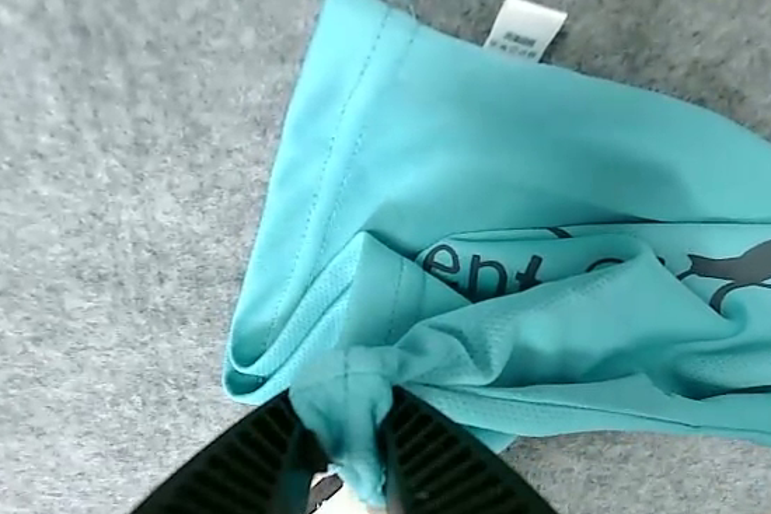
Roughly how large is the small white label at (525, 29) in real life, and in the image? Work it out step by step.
True size ≈ 1.3 cm
Edges: (495, 20), (553, 39)
Size in pixels = sqrt((553 - 495)^2 + (39 - 20)^2) = 61 px
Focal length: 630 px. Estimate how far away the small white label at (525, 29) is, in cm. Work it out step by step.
Distance from the camera = focal length * true size / size in pixels = 630 * 1.3 / 61 = 13.4 cm
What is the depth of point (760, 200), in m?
0.17
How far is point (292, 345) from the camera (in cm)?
19.3
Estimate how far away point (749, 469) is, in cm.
25.5
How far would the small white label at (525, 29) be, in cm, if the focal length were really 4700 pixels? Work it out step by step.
Distance from the camera = focal length * true size / size in pixels = 4700 * 1.3 / 61 = 100.2 cm
